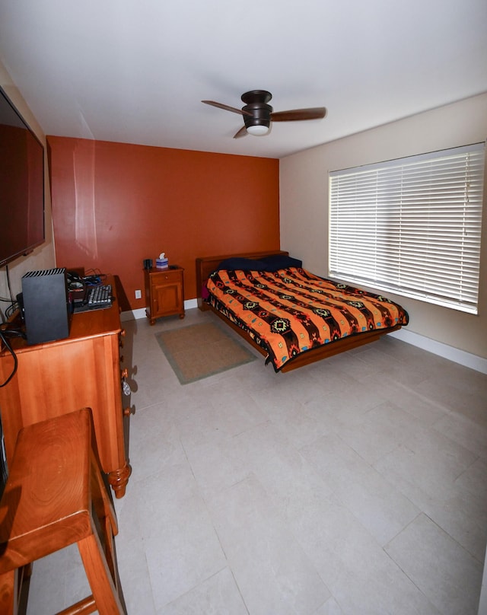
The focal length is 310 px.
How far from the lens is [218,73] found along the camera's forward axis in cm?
214

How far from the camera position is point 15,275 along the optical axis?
2.04 m

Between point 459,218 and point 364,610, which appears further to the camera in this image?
point 459,218

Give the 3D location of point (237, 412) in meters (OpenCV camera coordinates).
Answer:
(-0.05, 0.79, 2.28)

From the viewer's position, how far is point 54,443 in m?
1.17

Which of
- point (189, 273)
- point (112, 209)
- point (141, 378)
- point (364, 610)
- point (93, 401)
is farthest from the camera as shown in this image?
point (189, 273)

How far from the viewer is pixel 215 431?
6.84 feet

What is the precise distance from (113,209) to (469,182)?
3.90m

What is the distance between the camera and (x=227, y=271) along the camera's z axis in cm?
429

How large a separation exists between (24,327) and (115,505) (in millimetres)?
1016

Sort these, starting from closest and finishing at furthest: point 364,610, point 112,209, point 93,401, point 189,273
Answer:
point 364,610 → point 93,401 → point 112,209 → point 189,273

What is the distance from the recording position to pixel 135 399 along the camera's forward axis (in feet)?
8.09

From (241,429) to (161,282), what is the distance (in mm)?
2479

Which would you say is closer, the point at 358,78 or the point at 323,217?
the point at 358,78

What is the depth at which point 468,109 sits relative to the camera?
8.77 ft

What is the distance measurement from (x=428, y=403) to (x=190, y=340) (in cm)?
239

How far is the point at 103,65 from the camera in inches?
79.8

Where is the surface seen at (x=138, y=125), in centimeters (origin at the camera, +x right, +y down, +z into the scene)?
(-112, -192, 324)

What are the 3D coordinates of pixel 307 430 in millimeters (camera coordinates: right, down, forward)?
(434, 839, 2086)

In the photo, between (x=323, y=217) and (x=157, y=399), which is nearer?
(x=157, y=399)

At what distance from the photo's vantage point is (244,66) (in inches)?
81.4

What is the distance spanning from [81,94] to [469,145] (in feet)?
10.9

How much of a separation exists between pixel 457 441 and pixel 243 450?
137cm
